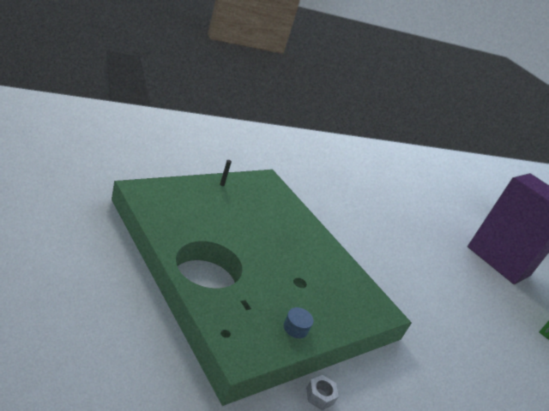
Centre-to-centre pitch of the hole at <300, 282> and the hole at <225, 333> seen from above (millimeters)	75
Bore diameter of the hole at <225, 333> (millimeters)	6
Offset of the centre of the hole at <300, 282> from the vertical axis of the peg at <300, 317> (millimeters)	42
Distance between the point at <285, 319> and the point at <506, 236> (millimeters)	254
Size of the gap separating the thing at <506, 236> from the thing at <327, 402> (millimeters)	243
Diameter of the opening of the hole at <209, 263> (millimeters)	45
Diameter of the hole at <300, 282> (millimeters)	10
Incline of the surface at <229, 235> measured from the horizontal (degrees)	0
